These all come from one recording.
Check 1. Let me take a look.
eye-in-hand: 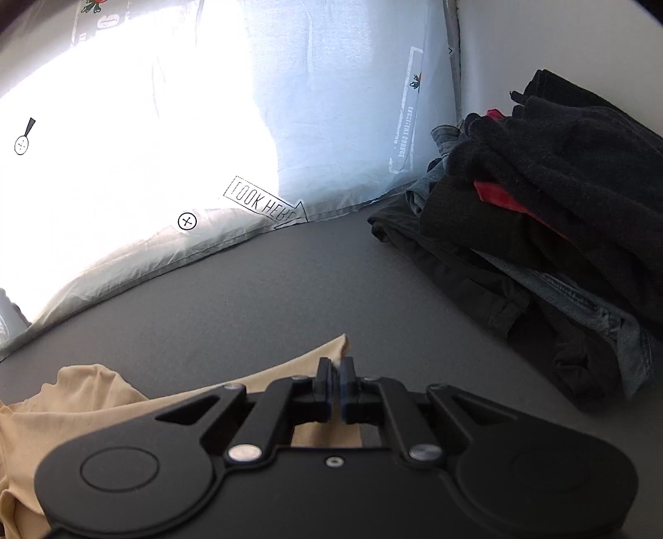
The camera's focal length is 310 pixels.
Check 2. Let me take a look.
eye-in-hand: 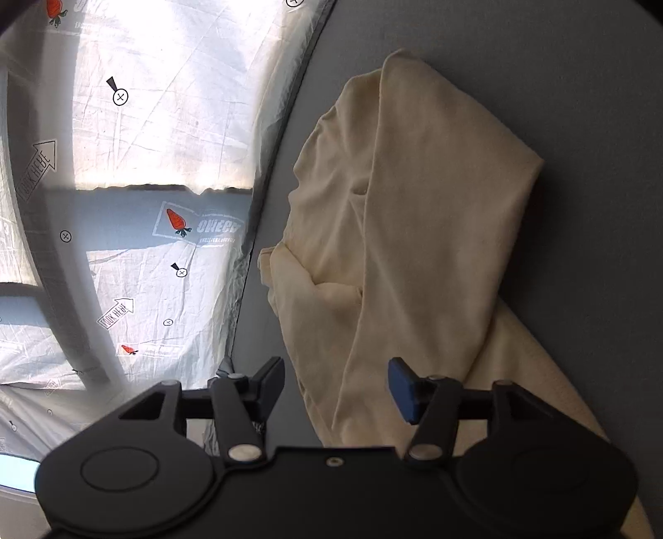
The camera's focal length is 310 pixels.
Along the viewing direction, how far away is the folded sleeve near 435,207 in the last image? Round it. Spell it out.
Sixteen centimetres.
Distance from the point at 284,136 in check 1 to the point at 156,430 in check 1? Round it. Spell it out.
Forty-four centimetres.
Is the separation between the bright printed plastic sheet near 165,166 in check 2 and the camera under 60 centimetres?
Yes.
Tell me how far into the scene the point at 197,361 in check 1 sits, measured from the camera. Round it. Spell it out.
Twenty-nine centimetres.
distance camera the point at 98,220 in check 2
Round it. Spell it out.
Forty-four centimetres.
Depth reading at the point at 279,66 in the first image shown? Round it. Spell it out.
Thirty-four centimetres.
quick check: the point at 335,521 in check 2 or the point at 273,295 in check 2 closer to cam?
The point at 335,521 in check 2.
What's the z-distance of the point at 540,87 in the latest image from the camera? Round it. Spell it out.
Eleven centimetres.
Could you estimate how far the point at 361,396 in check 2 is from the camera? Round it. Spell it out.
Twenty-three centimetres.
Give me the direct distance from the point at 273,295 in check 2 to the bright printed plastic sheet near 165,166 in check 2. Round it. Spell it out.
Thirty centimetres.
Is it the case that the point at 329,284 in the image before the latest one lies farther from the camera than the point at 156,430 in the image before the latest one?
Yes.
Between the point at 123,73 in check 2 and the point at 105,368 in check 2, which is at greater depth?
The point at 105,368 in check 2.
